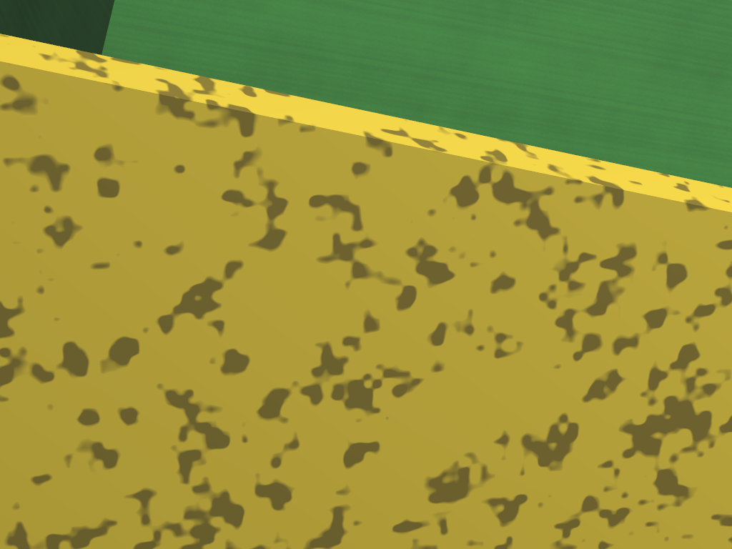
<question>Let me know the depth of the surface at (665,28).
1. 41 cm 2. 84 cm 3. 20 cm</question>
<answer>2</answer>
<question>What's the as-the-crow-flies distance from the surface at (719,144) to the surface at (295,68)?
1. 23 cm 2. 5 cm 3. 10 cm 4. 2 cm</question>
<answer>1</answer>
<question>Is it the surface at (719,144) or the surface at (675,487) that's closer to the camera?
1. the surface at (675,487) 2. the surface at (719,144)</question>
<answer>1</answer>
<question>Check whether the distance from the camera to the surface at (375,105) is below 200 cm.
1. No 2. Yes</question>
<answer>2</answer>
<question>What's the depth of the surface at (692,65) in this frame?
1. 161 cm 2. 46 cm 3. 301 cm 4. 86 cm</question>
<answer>4</answer>
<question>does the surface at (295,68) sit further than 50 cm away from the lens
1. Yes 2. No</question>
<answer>1</answer>
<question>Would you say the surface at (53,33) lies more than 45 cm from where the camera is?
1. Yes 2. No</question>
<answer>1</answer>
